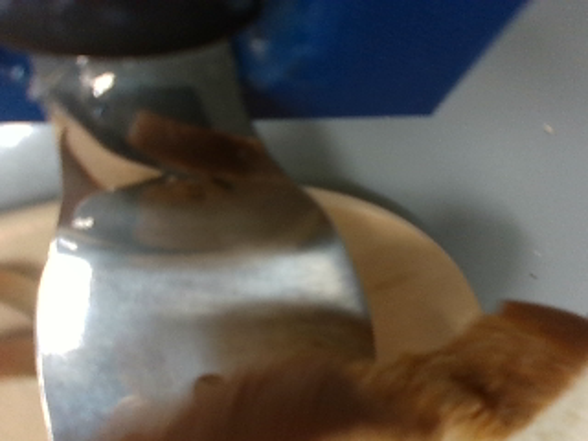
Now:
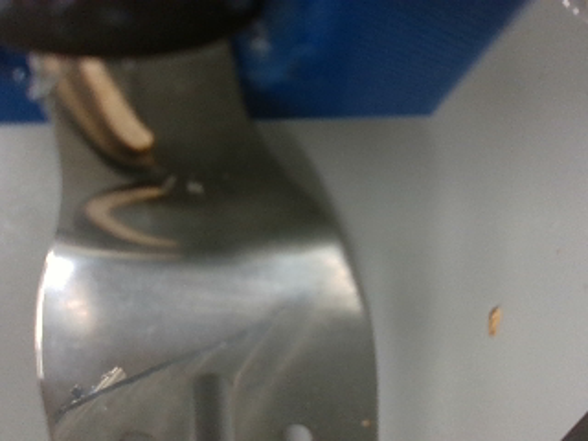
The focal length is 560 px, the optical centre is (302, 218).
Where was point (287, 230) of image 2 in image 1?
moved
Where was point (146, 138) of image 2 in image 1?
moved
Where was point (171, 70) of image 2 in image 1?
moved
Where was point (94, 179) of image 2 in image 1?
moved
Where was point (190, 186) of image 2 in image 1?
moved
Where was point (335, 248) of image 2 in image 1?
moved
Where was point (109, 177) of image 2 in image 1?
moved
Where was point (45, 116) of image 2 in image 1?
moved
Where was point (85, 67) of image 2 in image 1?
moved
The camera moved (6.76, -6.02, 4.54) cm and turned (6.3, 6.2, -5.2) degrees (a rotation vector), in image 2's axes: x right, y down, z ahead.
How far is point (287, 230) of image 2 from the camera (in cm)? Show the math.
Same point in image 1: it moved, so can't triangulate
Depth by eye: about 8.6 cm
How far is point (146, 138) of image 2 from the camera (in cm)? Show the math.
Same point in image 1: it moved, so can't triangulate
Depth by eye: about 7.8 cm
